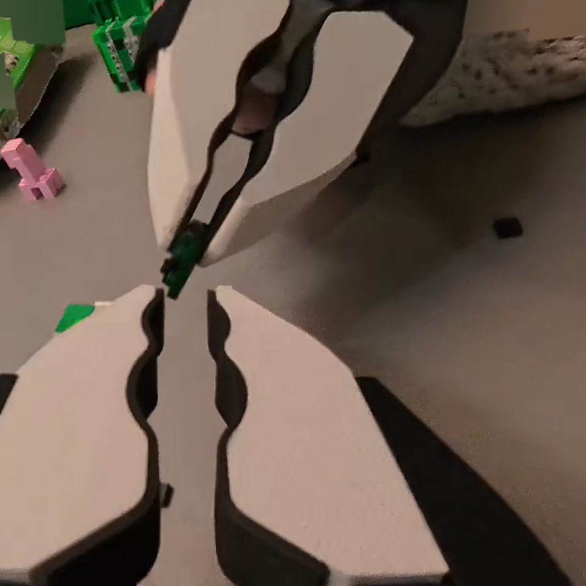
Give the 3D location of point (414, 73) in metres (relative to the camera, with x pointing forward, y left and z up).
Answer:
(0.168, -0.033, 0.065)

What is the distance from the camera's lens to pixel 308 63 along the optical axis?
0.159 m

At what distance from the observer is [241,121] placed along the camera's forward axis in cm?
22.2

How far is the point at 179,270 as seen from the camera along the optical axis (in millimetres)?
141

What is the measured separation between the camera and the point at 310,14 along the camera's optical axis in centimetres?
18.2

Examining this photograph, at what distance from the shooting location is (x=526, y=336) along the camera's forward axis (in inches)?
7.62

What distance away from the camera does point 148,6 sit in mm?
380

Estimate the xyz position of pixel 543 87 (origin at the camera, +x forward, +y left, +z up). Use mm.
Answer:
(265, -106, 91)

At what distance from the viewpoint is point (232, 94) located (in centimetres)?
14.9

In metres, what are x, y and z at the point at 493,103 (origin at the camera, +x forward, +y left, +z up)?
(0.270, -0.087, 0.087)

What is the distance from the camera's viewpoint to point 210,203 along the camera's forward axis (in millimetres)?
285

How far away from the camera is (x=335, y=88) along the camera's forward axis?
0.159m
